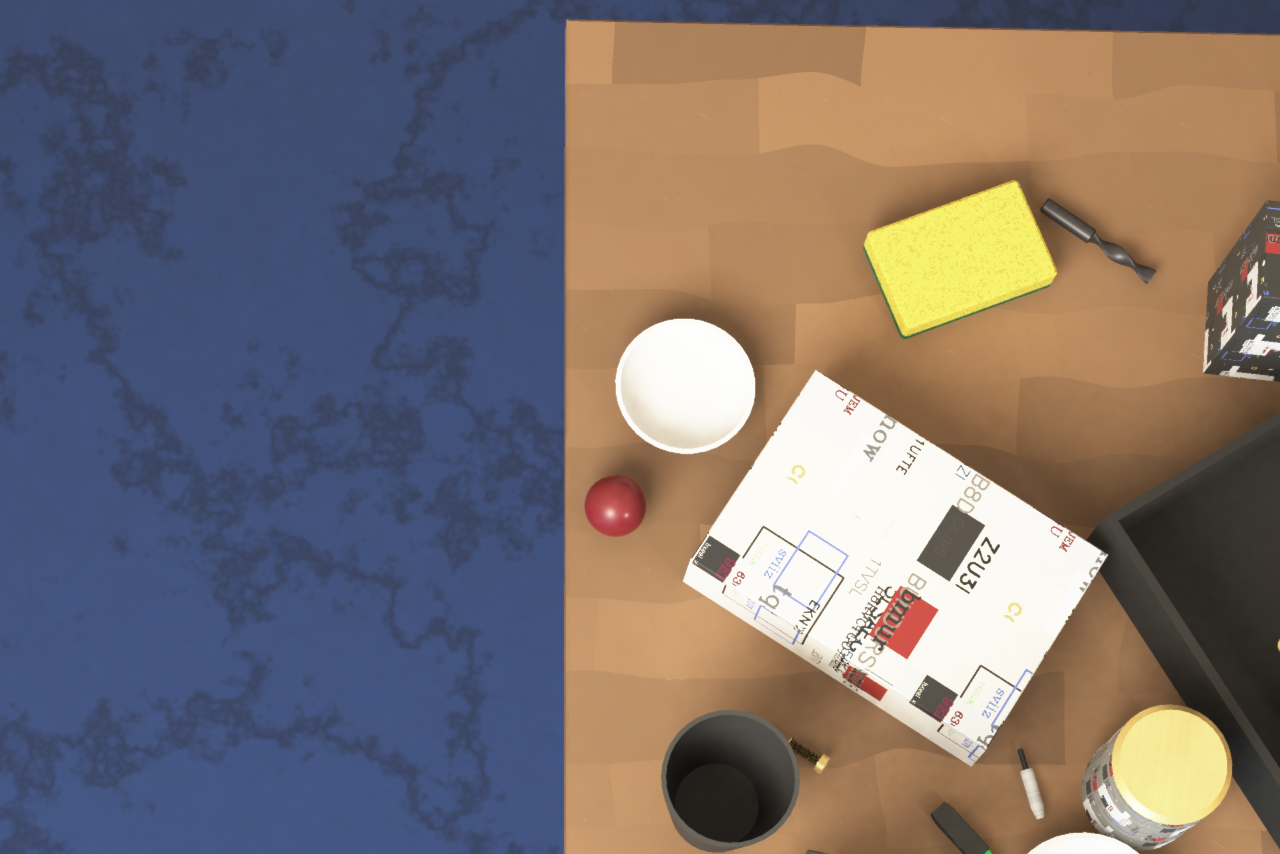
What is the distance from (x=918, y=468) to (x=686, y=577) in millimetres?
163

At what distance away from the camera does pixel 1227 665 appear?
2.33 metres

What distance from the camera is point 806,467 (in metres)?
2.28

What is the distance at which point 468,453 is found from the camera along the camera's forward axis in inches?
126.68

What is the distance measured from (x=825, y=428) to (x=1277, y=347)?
0.970 feet

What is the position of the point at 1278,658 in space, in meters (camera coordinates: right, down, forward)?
(0.411, 0.149, 2.331)

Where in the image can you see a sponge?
(959, 259)

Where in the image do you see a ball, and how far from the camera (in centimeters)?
(615, 505), 229.1 centimeters

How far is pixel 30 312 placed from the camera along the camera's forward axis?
3.23m

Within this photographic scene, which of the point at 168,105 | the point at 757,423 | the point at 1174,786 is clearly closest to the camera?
the point at 1174,786

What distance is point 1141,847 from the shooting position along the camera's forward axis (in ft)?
7.48

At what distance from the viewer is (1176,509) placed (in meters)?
2.35

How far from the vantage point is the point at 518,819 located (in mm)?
3134

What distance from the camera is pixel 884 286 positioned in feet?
7.77

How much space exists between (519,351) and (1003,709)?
3.545 feet

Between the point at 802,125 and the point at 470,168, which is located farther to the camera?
the point at 470,168

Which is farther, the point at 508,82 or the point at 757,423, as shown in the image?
the point at 508,82

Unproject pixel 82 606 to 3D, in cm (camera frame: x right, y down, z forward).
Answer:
(-48.6, 15.7, 315.8)

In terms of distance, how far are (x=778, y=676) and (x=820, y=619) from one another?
0.233ft
